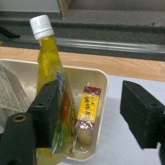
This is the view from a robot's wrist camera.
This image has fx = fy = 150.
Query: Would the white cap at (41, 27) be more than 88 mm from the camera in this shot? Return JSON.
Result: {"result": true}
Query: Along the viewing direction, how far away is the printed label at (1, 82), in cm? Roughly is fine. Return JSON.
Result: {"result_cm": 21}
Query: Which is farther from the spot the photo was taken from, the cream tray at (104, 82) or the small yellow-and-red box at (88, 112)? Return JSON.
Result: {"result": "cream tray"}
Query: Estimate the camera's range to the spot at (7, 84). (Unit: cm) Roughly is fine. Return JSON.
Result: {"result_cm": 22}
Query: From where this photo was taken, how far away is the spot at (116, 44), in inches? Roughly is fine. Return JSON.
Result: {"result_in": 47}
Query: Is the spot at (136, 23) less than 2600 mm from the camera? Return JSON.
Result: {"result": true}
